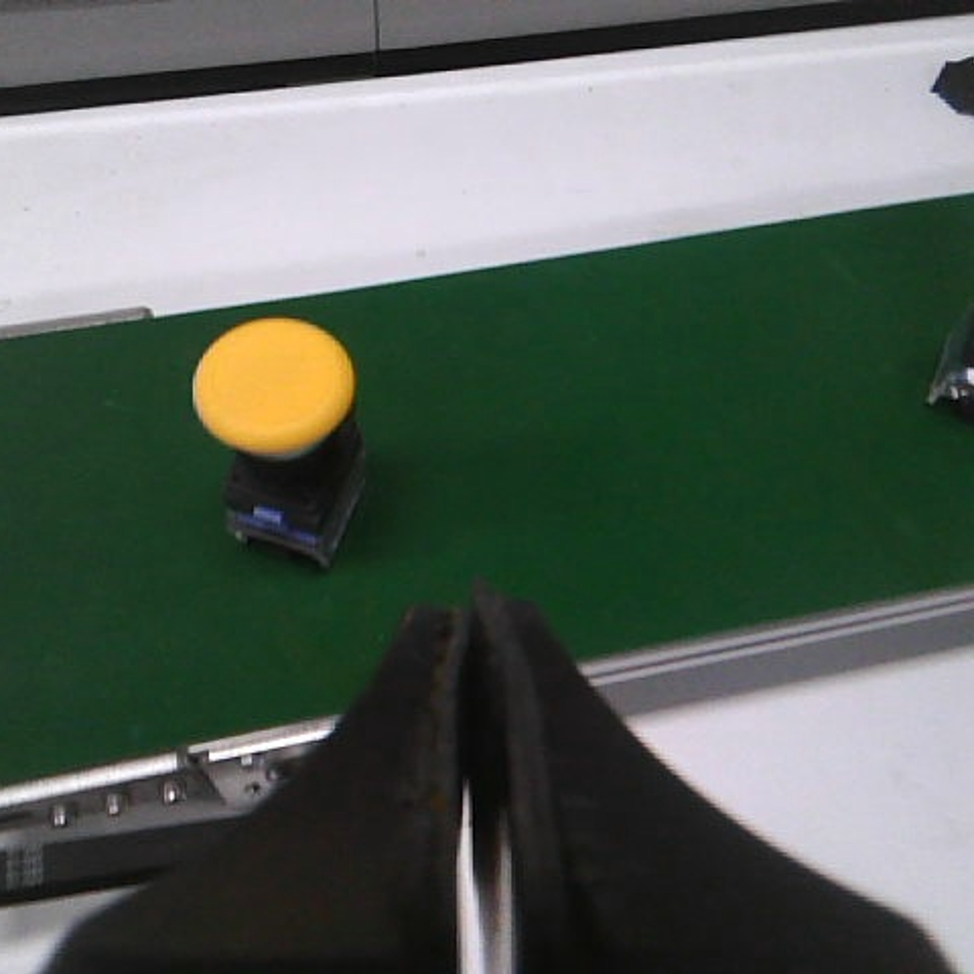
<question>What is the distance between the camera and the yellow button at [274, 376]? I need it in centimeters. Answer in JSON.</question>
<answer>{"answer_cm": 23.8}</answer>
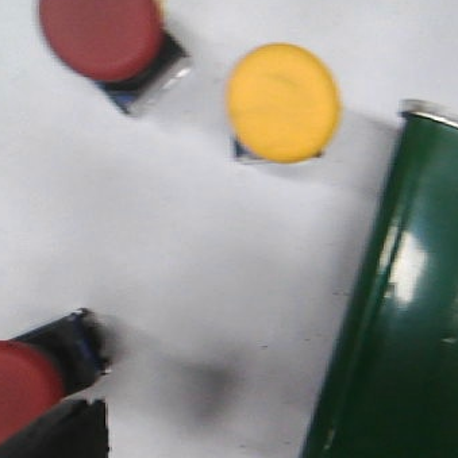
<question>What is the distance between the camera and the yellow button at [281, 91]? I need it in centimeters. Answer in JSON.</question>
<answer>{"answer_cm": 21.7}</answer>
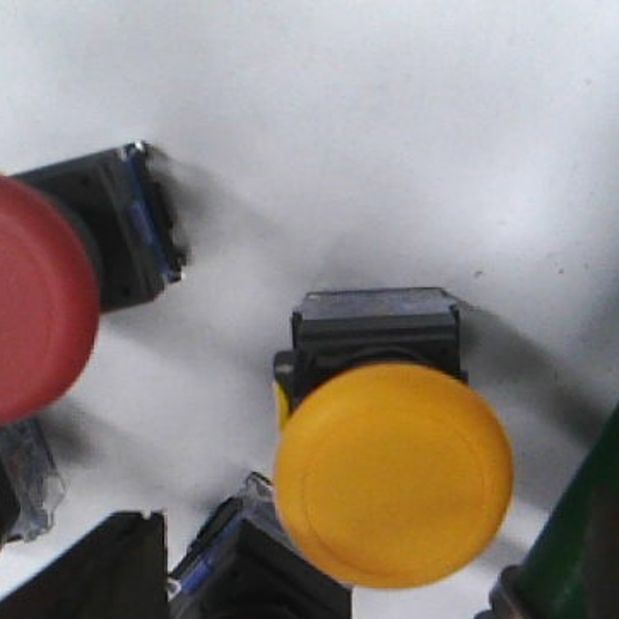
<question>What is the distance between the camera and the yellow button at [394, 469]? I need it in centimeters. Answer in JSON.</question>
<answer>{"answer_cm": 13.0}</answer>
